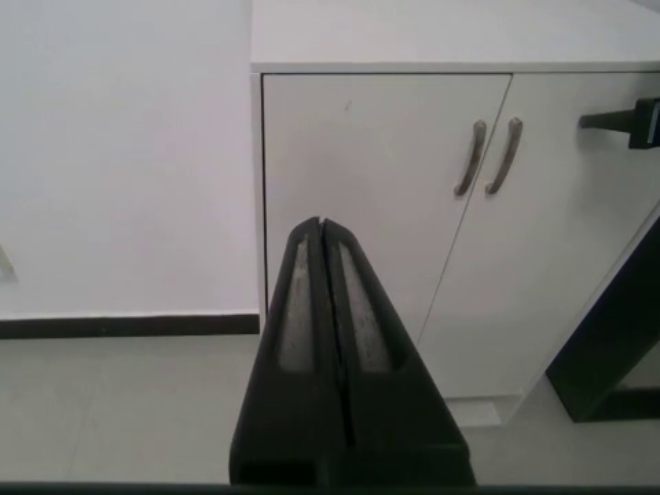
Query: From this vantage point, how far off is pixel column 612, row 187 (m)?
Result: Around 0.651 meters.
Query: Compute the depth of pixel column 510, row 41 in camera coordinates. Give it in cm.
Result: Around 55.3 centimeters.
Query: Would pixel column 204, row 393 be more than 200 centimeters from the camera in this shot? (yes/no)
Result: No.
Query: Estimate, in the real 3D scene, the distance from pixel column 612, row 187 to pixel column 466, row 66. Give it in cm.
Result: Around 30.2 centimeters.
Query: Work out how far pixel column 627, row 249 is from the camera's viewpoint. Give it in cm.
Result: Around 73.3 centimeters.
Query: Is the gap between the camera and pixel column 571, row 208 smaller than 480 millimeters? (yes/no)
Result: No.
